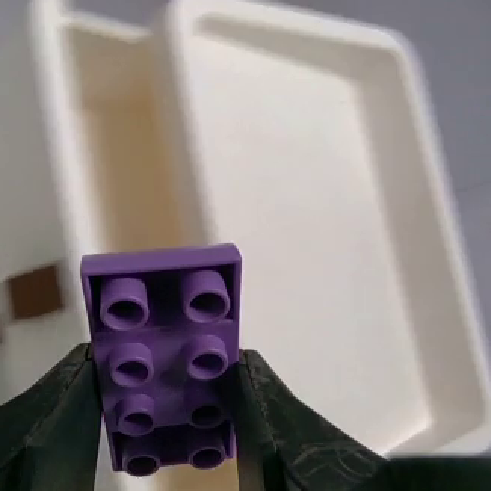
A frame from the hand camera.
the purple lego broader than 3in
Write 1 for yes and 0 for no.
0
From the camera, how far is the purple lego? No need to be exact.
5in.
